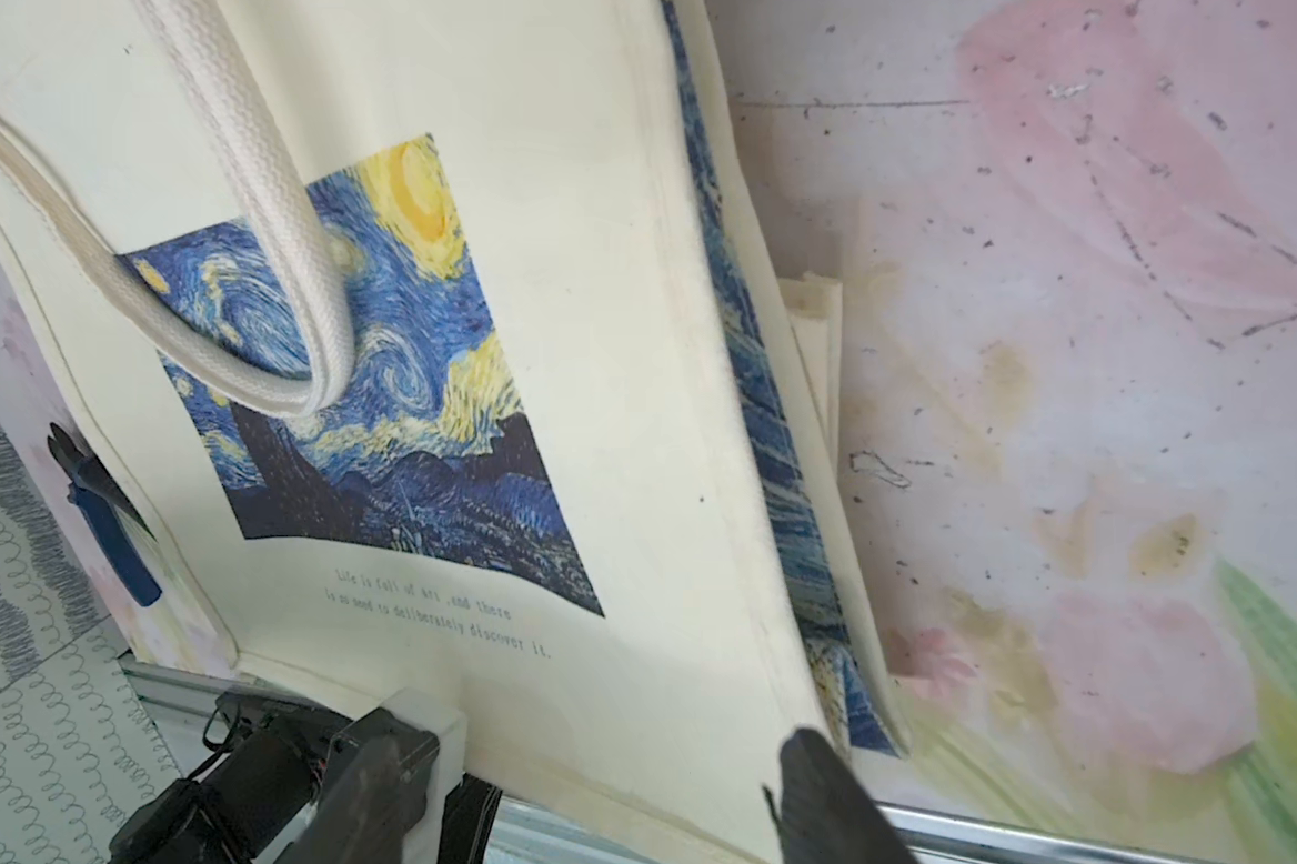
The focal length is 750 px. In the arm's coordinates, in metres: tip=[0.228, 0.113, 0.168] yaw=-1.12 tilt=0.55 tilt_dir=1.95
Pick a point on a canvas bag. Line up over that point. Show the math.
Canvas bag: pixel (545, 531)
Going straight down, the gripper lands at: (871, 336)
Offset right in the picture ≈ -0.075 m
Offset up in the picture ≈ -0.056 m
Picture right, in the arm's axes = (cos(yaw), sin(yaw)) = (cos(-1.12), sin(-1.12)) = (0.436, -0.900)
Picture up, in the arm's axes = (-sin(yaw), cos(yaw)) = (0.900, 0.436)
Move = offset right × picture right + offset up × picture up = -0.075 × (0.436, -0.900) + (-0.056) × (0.900, 0.436) = (-0.083, 0.043) m
New position = tip + move = (0.228, 0.113) + (-0.083, 0.043) = (0.145, 0.156) m
Distance to move = √((-0.083)² + 0.043²) = 0.093 m
Lined up before the move (within 0.02 m)? 0.093 ≥ 0.02, so no
